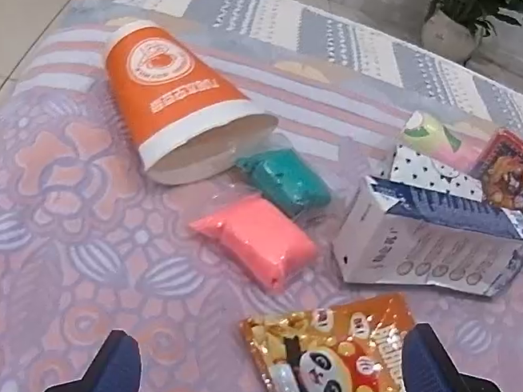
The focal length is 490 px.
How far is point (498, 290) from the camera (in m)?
0.314
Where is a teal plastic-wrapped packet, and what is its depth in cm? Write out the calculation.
Pixel: (274, 170)
Edges: (257, 151), (313, 210)
Apparent size = sqrt((313 - 257)**2 + (210 - 151)**2) = 81 px
True size ~ 5.2 cm
Depth = focal length * true size / apparent size = 490 * 5.2 / 81 = 31.5 cm
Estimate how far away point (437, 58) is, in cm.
60.8
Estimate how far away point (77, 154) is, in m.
0.292
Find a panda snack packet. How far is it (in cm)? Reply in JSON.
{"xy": [328, 364], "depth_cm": 24.6}
